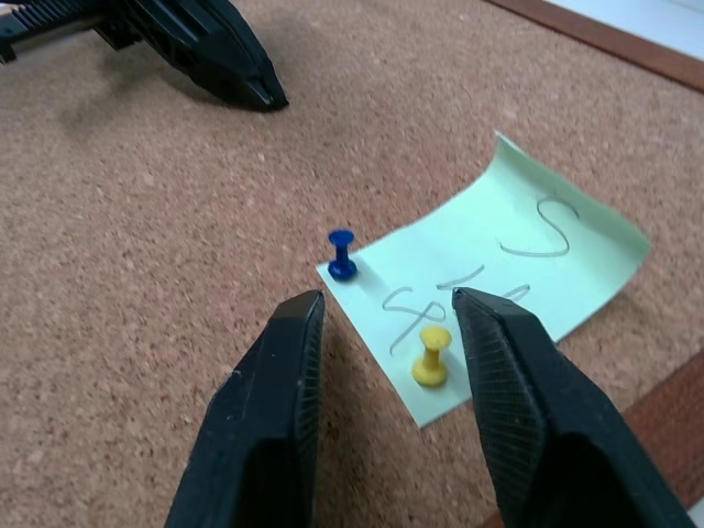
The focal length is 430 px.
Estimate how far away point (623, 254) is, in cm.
11.5
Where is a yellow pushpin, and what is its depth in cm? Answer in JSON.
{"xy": [430, 355], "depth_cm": 9.3}
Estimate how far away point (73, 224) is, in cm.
14.2
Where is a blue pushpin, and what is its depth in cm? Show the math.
Pixel: (343, 254)
Edges: (342, 229), (342, 281)
Apparent span = 281 − 229 = 52 px
Physical span ≈ 1.4 cm
Distance from the camera = focal length × physical span / apparent span = 430 × 1.4 / 52 = 11.6 cm
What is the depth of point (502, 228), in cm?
12.5
